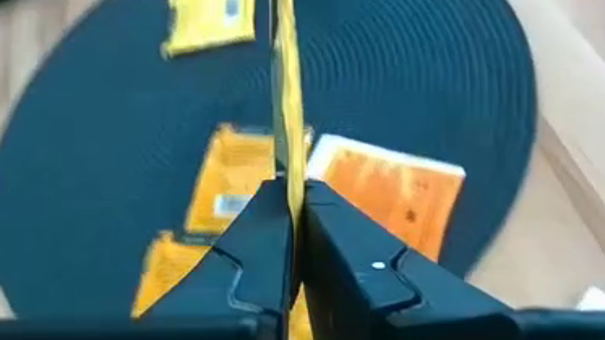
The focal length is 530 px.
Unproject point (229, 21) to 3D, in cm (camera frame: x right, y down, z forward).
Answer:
(-5.6, -11.2, 38.8)

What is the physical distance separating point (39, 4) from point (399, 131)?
15.27 inches

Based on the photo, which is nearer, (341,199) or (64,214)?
(341,199)

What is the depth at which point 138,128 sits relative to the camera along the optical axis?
1.195 feet

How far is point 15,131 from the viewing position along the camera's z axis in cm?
39.8

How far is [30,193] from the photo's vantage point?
361 mm

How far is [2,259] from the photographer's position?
0.339 m

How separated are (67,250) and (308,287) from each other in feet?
0.911

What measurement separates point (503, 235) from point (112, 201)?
0.232m

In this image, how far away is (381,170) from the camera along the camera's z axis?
0.974ft

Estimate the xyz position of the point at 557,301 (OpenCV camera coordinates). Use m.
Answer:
(0.112, 0.058, 0.251)

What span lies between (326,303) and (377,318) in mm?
23

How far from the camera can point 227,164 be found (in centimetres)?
32.5

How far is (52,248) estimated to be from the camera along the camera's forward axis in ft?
1.090

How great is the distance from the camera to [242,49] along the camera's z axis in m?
0.377

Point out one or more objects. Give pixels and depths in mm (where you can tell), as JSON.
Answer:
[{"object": "black round mat", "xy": [419, 42], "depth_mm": 341}, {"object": "yellow tea packet", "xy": [278, 42]}]

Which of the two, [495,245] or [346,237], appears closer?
[346,237]

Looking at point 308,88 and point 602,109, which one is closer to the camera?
point 602,109
